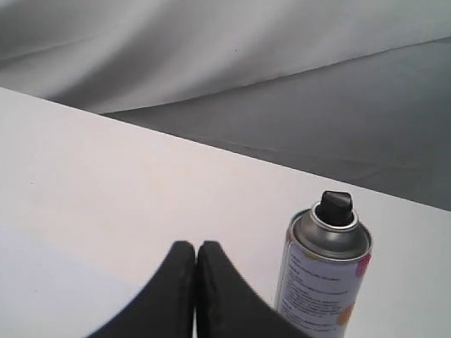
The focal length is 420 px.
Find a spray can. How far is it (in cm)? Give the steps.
Pixel: (325, 282)
Edge pixels: (283, 251), (362, 279)
Size in the image = sqrt((362 - 283)^2 + (279 - 251)^2) = 84 px
Physical size ≈ 5.8 cm
Depth = focal length * physical size / size in the image = 420 * 5.8 / 84 = 29.0 cm
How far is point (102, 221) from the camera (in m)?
0.51
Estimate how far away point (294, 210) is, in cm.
53.7
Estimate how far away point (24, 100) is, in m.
0.80
